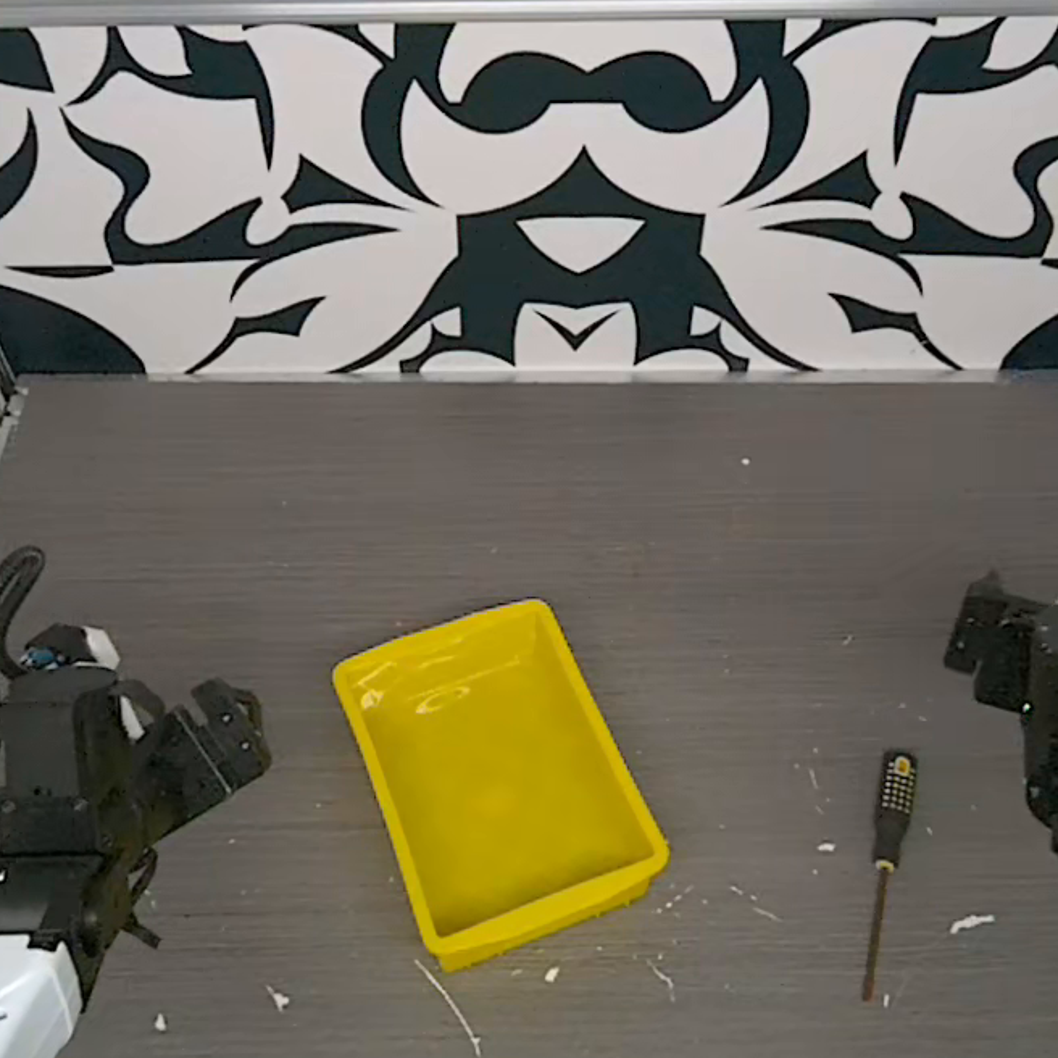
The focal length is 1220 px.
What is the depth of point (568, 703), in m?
0.933
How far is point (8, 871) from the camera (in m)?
0.595
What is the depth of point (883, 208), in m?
1.136
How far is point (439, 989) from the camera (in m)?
0.856
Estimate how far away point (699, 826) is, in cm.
94.3
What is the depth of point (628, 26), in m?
1.002
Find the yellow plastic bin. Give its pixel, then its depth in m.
(507, 805), 0.955 m
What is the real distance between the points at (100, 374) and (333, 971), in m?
0.681
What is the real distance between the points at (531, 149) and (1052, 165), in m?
0.470
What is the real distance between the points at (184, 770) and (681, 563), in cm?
50.2
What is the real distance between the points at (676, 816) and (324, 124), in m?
0.654
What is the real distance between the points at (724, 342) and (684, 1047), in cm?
69.0
